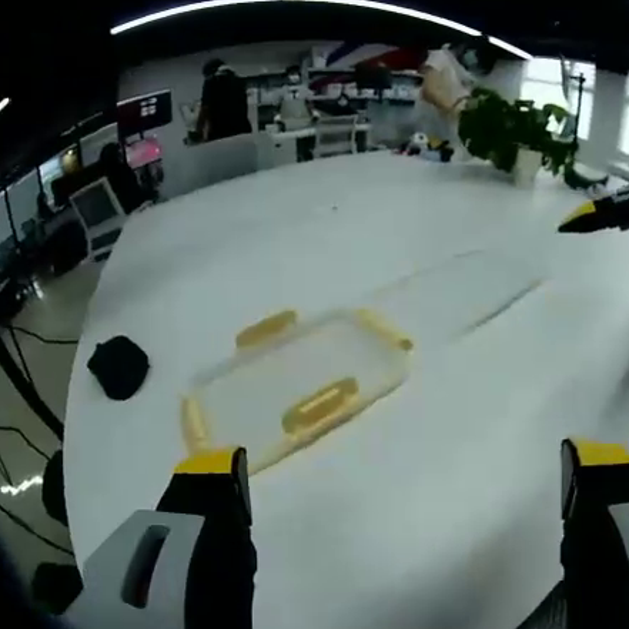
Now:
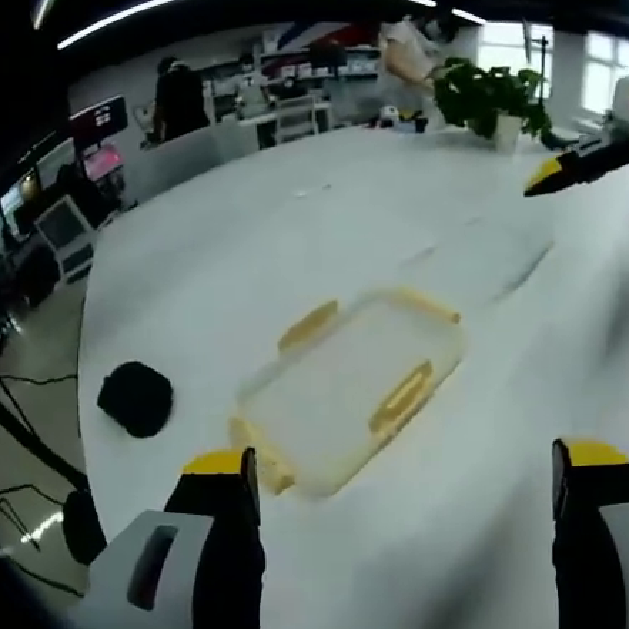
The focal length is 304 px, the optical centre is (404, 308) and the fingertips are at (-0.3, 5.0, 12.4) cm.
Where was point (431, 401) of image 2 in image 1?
[356, 418]
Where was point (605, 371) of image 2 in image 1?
[560, 414]
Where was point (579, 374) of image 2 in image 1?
[526, 412]
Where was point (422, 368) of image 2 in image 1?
[342, 384]
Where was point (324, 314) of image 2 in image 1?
[280, 322]
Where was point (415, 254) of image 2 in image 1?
[395, 280]
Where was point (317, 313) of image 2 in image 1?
[272, 319]
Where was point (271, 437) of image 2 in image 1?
[208, 418]
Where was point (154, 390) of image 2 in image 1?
[135, 362]
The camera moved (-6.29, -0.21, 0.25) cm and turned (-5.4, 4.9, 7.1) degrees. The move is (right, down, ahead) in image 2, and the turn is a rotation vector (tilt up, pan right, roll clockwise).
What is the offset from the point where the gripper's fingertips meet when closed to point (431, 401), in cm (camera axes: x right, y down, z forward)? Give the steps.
In image 1: (356, 418)
Lens distortion: small
Without the rotation = (356, 418) rotated by (5.4, -4.9, -7.1) degrees = (343, 395)
Parallax in x = 343 - 431 = -88 px
Pixels from centre = 343 - 404 = -61 px
Depth = (focal length * move right - pixels from centre * move ahead) / parallax = (304 * (-6.29) - (-61) * 0.25) / (-88) = (-1912.16 - (-15.25)) / (-88) = -1896.91 / (-88) = 21.6 cm
Right of the camera: about 2.0 cm
Down from the camera: about 6.8 cm
From the fingertips = (right, down, depth) - fingertips = (2.0, 6.8, 21.6) - (-0.3, 5.0, 12.4) = (2.3, 1.8, 9.2) cm
If I closed now, would that point be between the fingertips? no
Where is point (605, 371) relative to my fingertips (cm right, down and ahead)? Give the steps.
In image 1: (560, 414)
Lens distortion: too large to triangulate
Depth by eye: about 22.1 cm
Right of the camera: about 17.7 cm
Down from the camera: about 5.6 cm
From the fingertips = (right, down, depth) - fingertips = (17.7, 5.6, 22.1) - (-0.3, 5.0, 12.4) = (18.0, 0.6, 9.7) cm
If I closed now, would that point be between the fingertips? no
